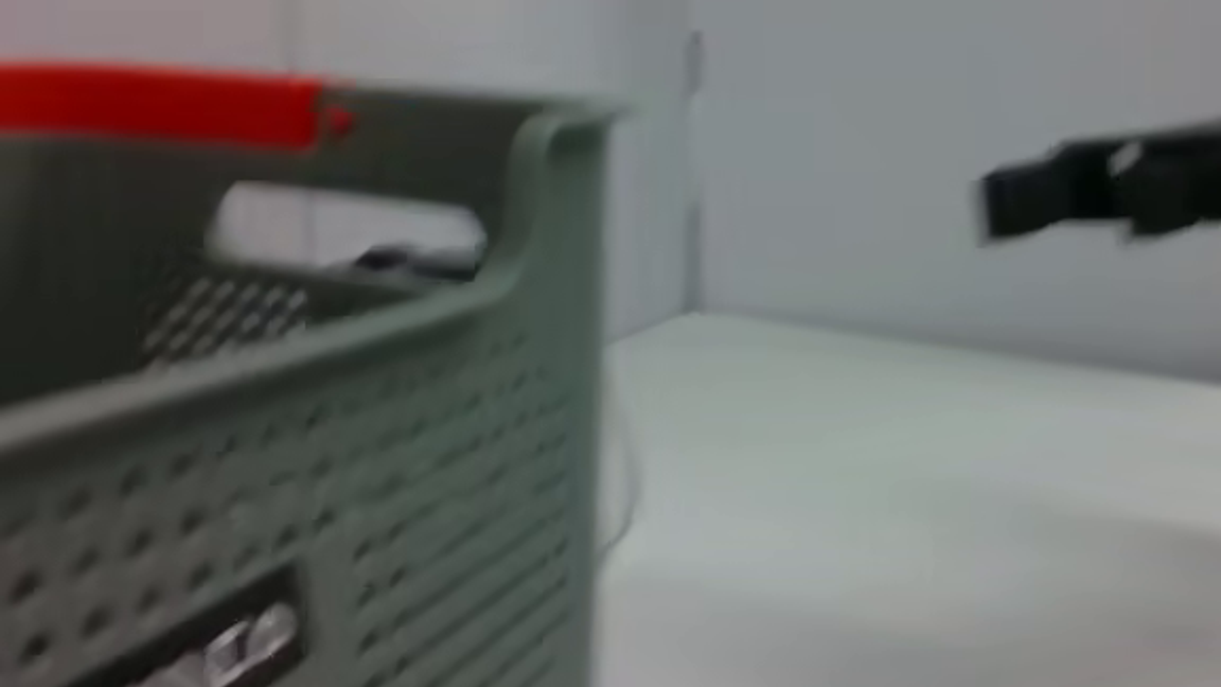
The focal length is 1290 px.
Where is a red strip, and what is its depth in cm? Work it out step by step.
Location: (257, 111)
Edge pixels: (159, 139), (162, 72)
Apparent span = √((162 − 159)² + (139 − 72)²) = 67 px
True span ≈ 2.3 cm
Depth = focal length × true span ÷ apparent span = 1290 × 2.3 ÷ 67 = 44.3 cm
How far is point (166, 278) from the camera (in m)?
0.452
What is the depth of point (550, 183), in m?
0.295
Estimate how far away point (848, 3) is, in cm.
87.3
